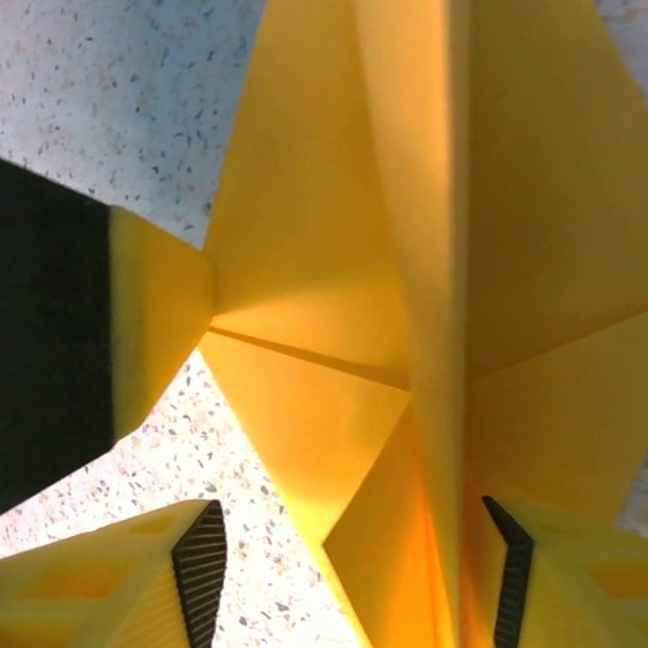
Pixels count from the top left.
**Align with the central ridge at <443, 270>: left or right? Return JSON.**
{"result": "right"}

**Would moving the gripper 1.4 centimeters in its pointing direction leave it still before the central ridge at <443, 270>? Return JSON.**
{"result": true}

